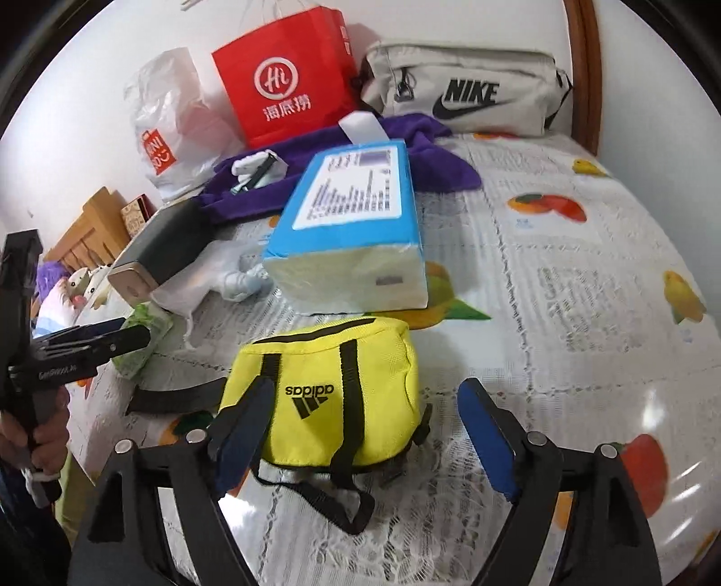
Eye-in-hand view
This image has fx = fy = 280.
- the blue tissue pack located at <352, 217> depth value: 14.9cm
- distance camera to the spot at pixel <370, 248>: 13.6cm
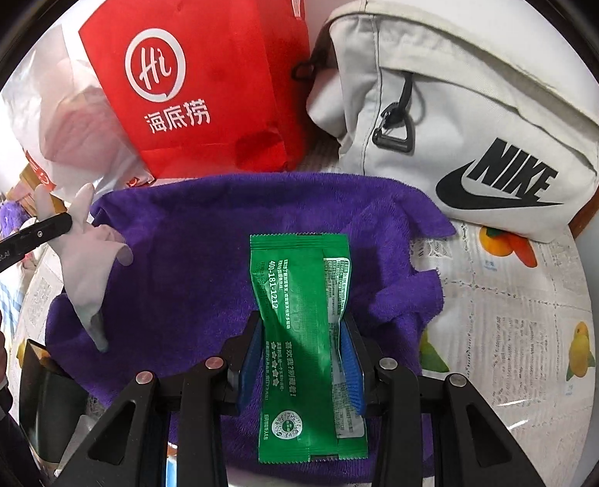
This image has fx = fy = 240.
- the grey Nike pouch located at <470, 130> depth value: 12.4cm
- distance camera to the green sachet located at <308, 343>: 9.9cm
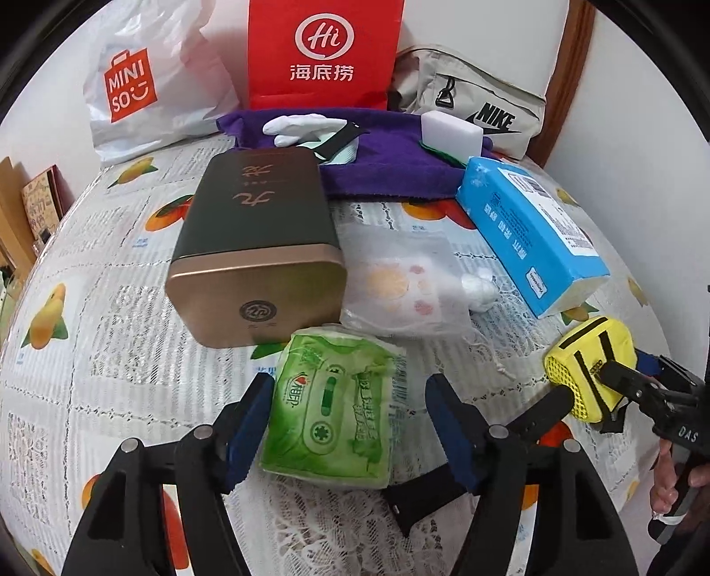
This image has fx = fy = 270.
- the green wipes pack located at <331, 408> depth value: 10.7cm
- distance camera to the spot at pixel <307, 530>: 9.2cm
